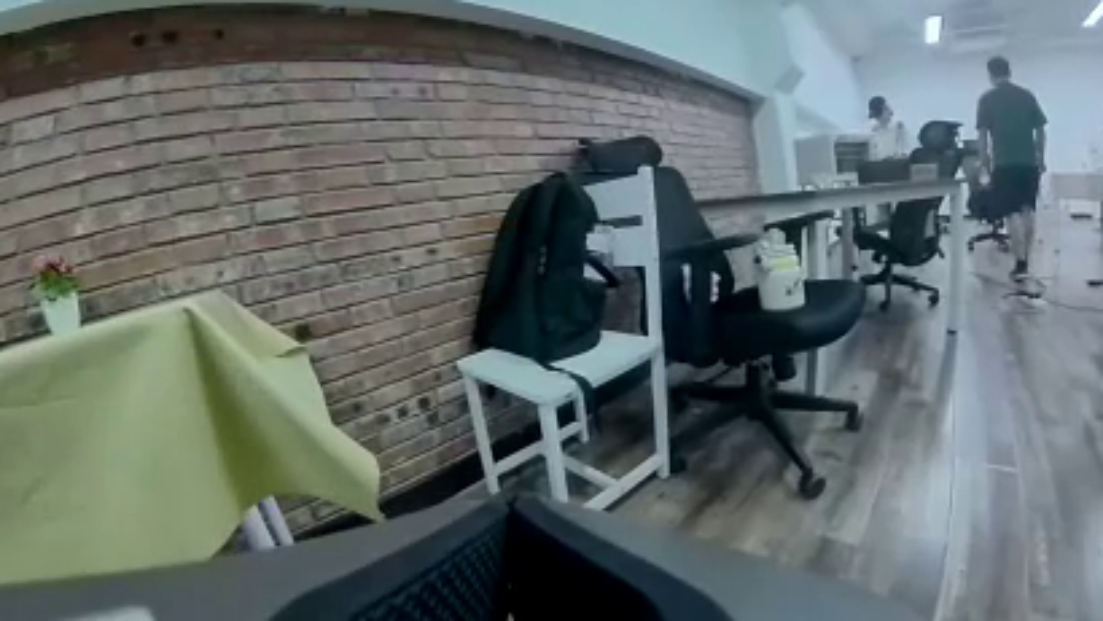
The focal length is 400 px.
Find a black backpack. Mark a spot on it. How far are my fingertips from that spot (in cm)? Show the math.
Where the fingertips would meet: pixel (494, 497), depth ≈ 10.7 cm
Black backpack: pixel (544, 313), depth ≈ 98.3 cm
Forward = object depth - fingertip depth = 98.3 - 10.7 = 87.6 cm
Right of the fingertips ≈ 6.8 cm
Down from the fingertips ≈ -3.7 cm
Distance = √(forward² + right² + down²) = √(87.6² + 6.8² + (-3.7)²) = 87.9 cm
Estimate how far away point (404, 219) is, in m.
1.063
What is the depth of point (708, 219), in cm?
170.6
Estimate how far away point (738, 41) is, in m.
2.073
